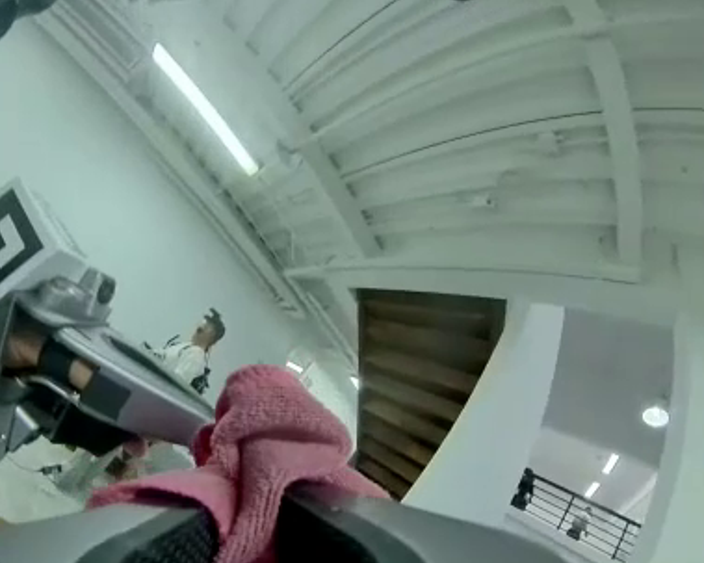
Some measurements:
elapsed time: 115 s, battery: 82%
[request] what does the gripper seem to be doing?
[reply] it seems to be picking up or handling a cloth.
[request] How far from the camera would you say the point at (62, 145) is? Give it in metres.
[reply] Approx. 1.81 metres.
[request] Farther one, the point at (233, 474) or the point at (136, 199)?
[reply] The point at (136, 199).
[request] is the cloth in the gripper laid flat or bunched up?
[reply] bunched up
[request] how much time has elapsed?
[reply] 115 s
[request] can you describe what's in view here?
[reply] a gripper is holding a crumpled pinkish-red cloth, with another grey gripper-like device off to the left and a person in a light top behind it. above is a white ceiling with exposed beams and a long strip light. there's also a dark slatted area in the middle and a railing at the lower right.
